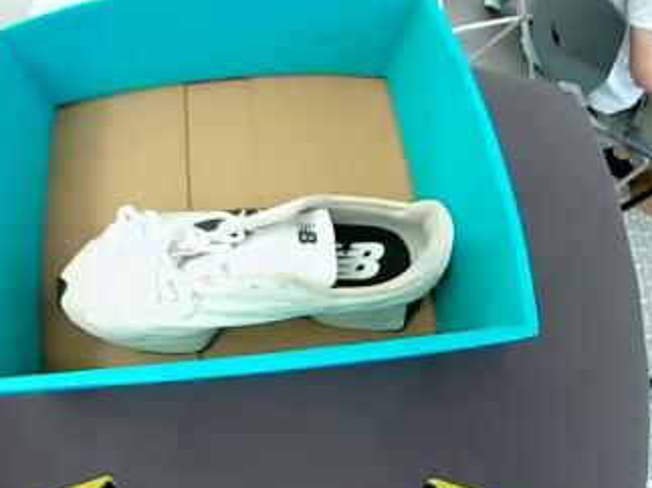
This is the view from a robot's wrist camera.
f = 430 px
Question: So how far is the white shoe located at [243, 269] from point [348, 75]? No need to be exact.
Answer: roughly 28 centimeters

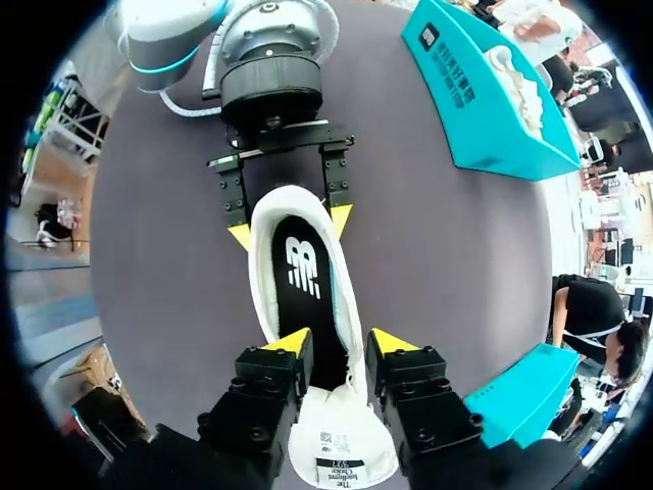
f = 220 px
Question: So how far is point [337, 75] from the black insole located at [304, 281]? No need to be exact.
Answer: roughly 31 centimeters

